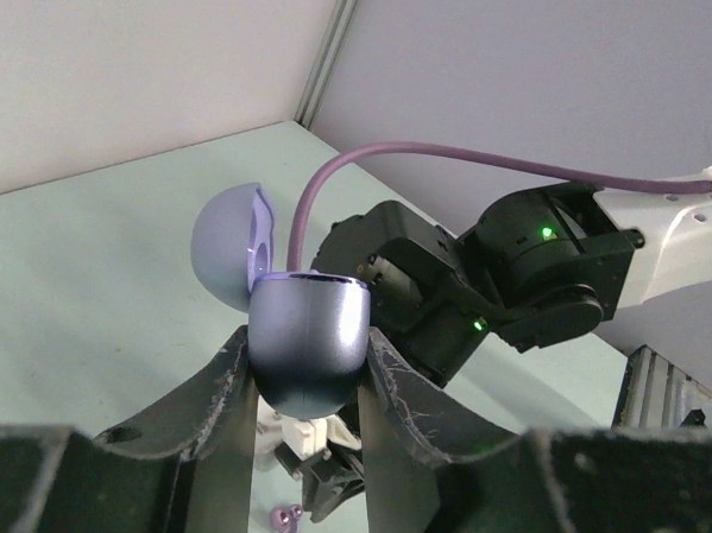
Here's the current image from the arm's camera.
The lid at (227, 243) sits 11.4 cm from the camera.
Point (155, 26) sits 59.6 cm from the camera.
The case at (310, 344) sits 10.8 cm from the camera.
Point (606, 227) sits 29.6 cm from the camera.
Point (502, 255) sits 30.1 cm from the camera.
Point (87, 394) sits 42.3 cm from the camera.
